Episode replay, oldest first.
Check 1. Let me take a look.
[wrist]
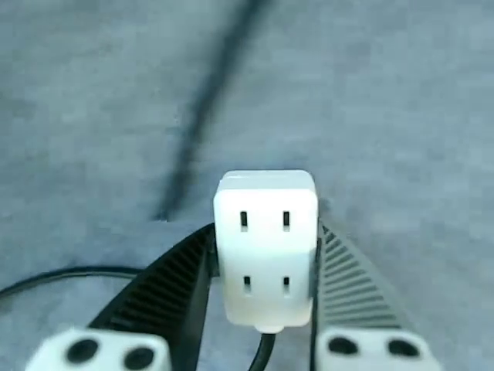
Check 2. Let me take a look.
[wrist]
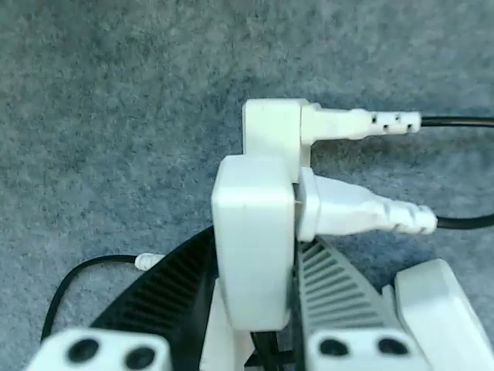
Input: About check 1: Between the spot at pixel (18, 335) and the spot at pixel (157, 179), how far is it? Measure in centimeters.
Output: About 11.2 cm
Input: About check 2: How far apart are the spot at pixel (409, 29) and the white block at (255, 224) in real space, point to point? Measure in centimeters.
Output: About 9.2 cm
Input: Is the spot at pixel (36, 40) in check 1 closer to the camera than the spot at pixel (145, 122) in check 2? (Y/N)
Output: Y
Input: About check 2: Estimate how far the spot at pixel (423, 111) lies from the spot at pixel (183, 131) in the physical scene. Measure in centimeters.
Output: About 10.1 cm
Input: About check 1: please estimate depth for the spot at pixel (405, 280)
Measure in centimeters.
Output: About 14.5 cm
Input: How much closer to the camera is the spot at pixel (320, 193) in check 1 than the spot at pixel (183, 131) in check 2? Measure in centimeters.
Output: 3.7 cm
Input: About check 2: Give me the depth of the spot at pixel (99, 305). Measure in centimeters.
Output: About 20.4 cm
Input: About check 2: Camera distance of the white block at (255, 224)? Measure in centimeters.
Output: About 10.2 cm
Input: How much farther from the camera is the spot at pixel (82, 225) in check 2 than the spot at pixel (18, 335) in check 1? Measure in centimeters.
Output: 3.1 cm
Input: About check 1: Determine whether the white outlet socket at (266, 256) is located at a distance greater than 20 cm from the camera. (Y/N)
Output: N
